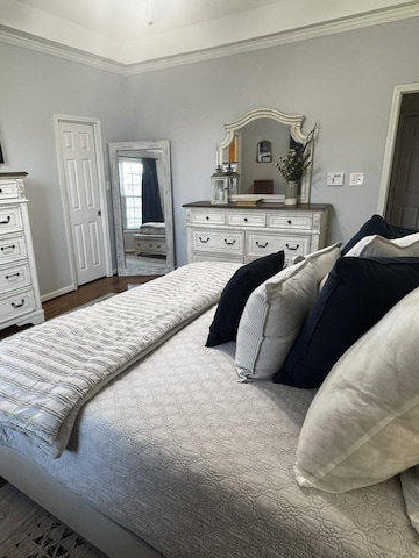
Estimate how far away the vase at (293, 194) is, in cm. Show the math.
Edge pixels: (293, 181), (291, 205)
Actual span ≈ 26.1 cm
Span in pixels = √((293 − 291)² + (205 − 181)²) = 24 px
Focal length ≈ 350 px
Depth = focal length × actual span / span in pixels = 350 × 26.1 / 24 = 380.6 cm
